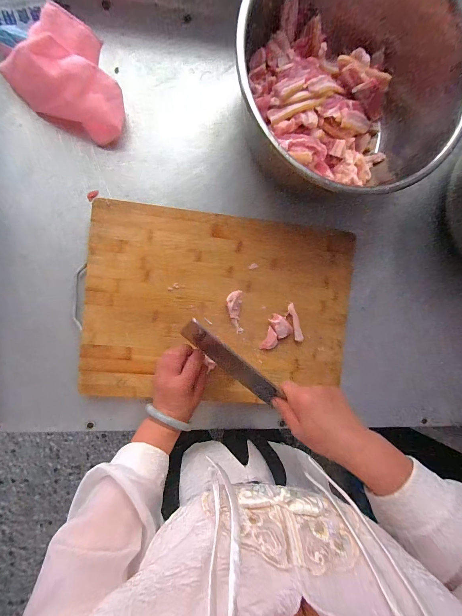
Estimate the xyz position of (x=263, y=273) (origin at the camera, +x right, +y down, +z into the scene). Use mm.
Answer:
(53, -55, 477)

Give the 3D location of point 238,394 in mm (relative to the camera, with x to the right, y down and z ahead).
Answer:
(10, 150, 458)

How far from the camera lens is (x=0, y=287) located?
410 mm

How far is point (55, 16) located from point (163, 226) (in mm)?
287

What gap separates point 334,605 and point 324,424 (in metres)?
0.156

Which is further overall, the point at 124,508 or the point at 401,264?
the point at 401,264

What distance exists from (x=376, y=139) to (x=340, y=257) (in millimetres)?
231

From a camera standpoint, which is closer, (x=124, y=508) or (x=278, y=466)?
(x=124, y=508)

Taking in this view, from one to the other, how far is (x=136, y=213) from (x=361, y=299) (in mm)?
425

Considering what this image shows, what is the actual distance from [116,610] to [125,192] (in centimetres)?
48.5

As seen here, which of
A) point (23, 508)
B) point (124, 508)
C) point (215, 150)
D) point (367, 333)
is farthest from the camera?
point (23, 508)

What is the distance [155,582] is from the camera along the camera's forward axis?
6.35 inches

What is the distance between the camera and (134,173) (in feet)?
1.488

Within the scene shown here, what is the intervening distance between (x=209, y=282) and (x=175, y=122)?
27.0cm

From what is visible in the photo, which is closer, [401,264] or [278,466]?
[278,466]

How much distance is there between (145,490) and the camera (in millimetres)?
310

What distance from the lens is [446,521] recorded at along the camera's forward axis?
255mm

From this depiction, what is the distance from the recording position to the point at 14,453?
102.5cm

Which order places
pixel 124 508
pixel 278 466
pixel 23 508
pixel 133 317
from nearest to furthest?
1. pixel 124 508
2. pixel 278 466
3. pixel 133 317
4. pixel 23 508

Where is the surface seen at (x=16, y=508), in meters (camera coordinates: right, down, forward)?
(-0.908, 0.855, 1.035)

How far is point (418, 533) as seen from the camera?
0.852 feet

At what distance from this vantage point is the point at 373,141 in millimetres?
541

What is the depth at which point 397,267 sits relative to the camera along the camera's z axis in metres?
0.541
